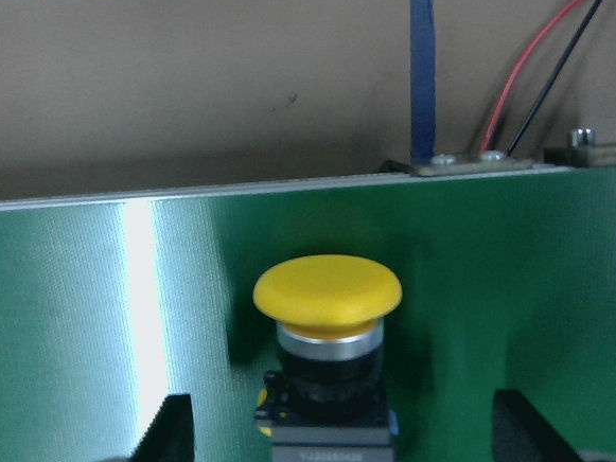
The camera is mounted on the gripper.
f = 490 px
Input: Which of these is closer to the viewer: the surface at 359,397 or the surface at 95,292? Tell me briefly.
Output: The surface at 359,397 is closer.
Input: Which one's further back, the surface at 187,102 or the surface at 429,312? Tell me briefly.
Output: The surface at 187,102 is further.
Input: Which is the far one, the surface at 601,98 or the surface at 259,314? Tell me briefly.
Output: The surface at 601,98 is further away.
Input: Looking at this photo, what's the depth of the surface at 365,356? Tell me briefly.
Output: Roughly 134 mm from the viewpoint.
